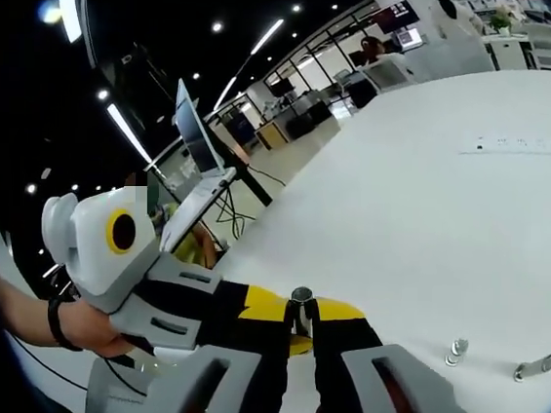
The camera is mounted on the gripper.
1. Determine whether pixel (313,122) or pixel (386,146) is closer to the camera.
Pixel (386,146).
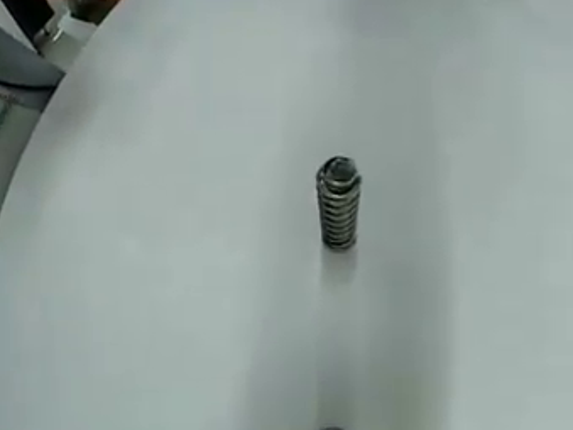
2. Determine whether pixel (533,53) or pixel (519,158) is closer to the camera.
Pixel (519,158).
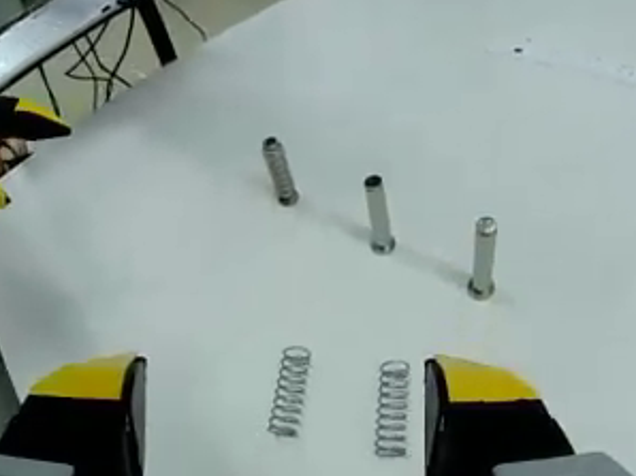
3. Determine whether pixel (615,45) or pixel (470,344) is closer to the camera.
Pixel (470,344).
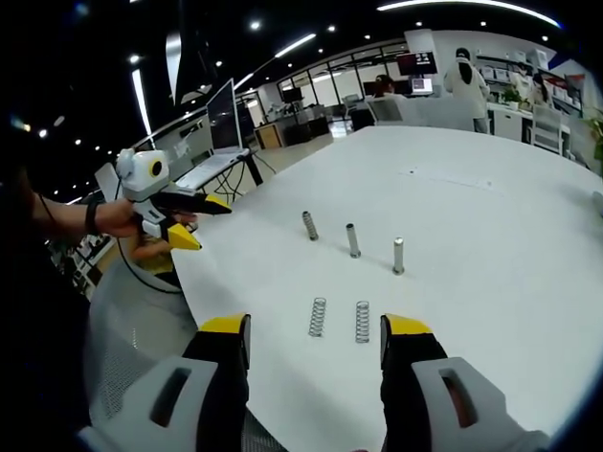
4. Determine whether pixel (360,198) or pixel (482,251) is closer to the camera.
Pixel (482,251).
